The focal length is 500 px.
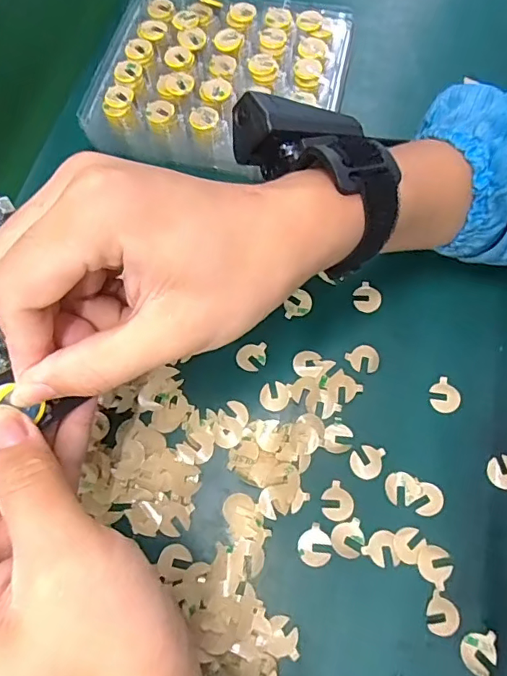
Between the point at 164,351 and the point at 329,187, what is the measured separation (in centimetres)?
10.1

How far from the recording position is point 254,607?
0.860ft

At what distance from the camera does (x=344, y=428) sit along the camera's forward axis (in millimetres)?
290

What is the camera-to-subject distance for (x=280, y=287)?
0.202 meters

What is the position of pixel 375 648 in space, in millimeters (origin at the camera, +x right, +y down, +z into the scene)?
(61, 153, 255)

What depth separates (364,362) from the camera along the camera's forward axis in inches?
11.88

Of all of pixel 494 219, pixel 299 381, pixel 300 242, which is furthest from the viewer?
pixel 299 381

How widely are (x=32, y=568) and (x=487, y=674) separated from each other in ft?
0.727

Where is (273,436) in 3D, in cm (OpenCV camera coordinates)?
(1.2, 5.6, 28.8)

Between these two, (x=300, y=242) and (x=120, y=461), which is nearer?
(x=300, y=242)

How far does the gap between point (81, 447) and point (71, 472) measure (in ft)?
0.036

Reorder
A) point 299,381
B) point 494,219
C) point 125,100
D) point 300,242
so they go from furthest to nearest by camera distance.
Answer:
point 125,100 → point 299,381 → point 494,219 → point 300,242

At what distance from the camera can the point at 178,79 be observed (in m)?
0.338

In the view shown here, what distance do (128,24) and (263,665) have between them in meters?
0.427

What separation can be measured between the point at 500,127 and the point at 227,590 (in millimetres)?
271

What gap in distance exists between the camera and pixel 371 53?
0.388 m

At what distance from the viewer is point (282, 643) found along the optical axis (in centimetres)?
25.6

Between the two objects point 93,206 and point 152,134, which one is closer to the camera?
point 93,206

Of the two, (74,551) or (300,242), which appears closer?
(74,551)

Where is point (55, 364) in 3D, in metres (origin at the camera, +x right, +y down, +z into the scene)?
(-0.075, 0.010, 0.190)

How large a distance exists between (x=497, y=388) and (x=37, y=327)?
0.824 feet

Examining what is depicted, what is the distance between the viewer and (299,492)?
10.99 inches

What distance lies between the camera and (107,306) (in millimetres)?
216
